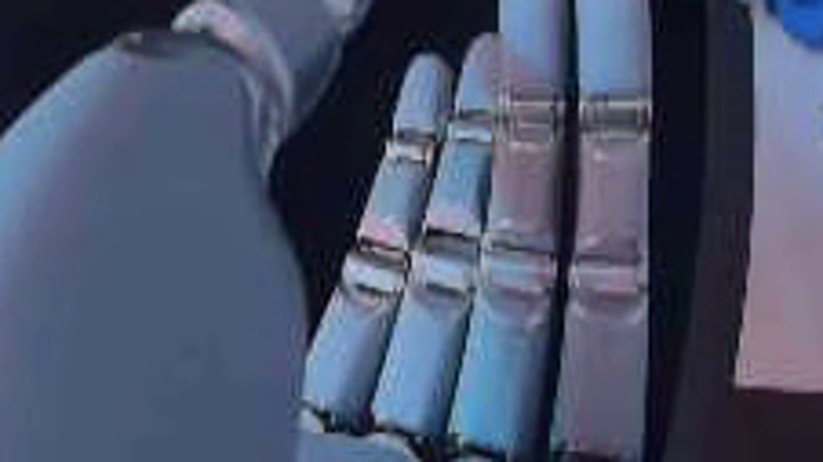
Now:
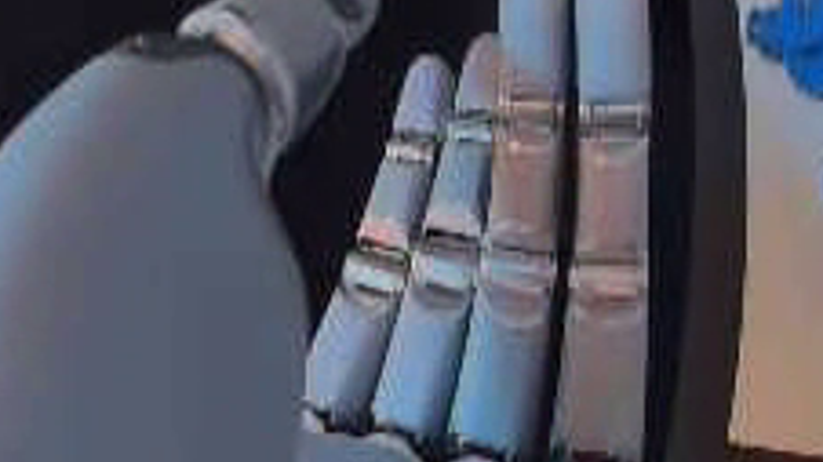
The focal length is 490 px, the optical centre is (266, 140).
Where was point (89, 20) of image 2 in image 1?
out of view
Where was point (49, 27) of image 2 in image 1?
out of view
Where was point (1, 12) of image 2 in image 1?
out of view
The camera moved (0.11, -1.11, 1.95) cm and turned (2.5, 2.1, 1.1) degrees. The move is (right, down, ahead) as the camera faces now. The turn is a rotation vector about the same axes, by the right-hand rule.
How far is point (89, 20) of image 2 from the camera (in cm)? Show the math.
Same point in image 1: out of view, so can't triangulate
Depth: about 89.2 cm
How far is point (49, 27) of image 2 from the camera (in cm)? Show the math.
Same point in image 1: out of view, so can't triangulate
Depth: about 91.6 cm
